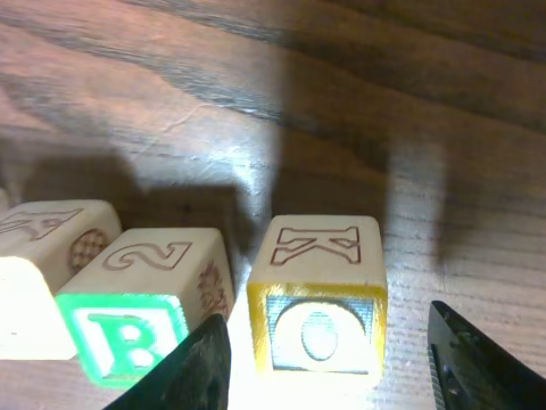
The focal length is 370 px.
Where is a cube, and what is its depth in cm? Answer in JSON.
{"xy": [316, 284], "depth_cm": 7.5}
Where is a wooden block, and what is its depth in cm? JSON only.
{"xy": [23, 252], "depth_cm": 8.1}
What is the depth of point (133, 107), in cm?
9.3
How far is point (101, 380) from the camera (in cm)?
9.2
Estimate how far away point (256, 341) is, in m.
0.082
